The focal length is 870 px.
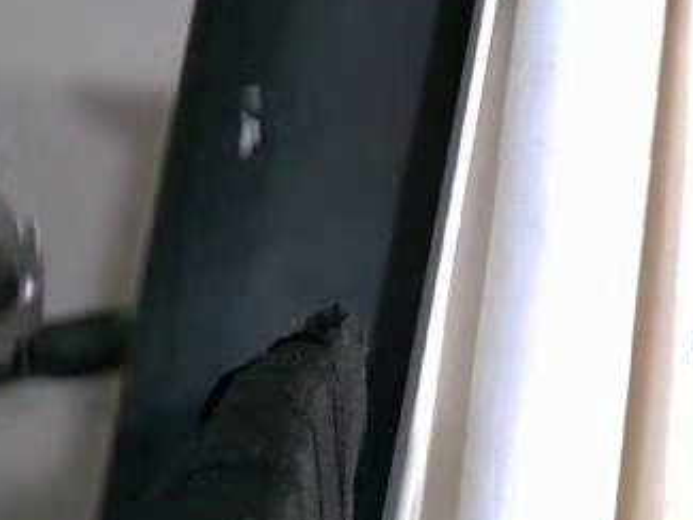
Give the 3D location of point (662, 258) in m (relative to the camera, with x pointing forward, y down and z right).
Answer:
(0.168, 0.000, 0.064)

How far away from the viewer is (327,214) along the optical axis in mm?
206

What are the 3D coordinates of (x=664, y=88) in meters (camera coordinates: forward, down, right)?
(0.180, -0.037, 0.069)

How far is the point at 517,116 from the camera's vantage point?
0.166 metres

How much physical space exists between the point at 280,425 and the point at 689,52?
144 millimetres

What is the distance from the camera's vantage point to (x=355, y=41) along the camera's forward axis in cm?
21.9

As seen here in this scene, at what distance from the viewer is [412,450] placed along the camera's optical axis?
144 mm

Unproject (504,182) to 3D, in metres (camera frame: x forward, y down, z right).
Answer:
(0.163, -0.015, 0.031)

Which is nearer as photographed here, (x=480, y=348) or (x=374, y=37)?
(x=480, y=348)

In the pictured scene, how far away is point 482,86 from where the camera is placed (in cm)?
17.5

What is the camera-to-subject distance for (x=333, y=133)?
0.212 metres

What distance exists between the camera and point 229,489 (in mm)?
71

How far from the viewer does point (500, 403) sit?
0.146 meters

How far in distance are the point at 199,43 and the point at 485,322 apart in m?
0.108

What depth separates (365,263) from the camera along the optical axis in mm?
203

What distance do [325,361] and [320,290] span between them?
4.25 inches

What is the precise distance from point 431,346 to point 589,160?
0.048 meters

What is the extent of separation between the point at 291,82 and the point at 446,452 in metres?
0.105
